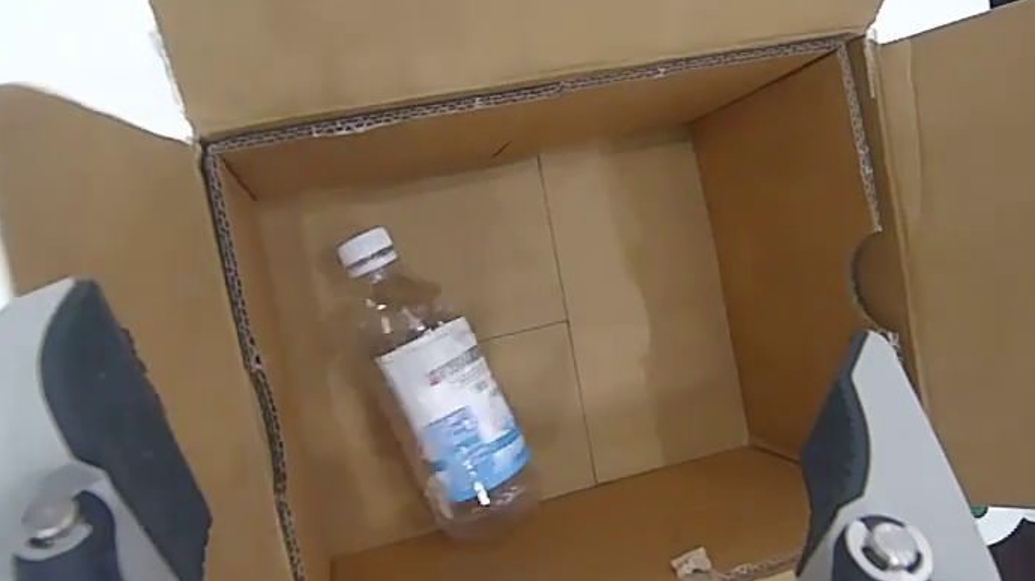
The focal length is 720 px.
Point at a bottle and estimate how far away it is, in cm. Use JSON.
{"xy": [449, 415], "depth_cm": 39.0}
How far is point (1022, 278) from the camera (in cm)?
31.8
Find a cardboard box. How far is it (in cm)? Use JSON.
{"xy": [537, 2], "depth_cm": 27.9}
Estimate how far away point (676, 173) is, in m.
0.493
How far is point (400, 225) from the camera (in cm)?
44.4
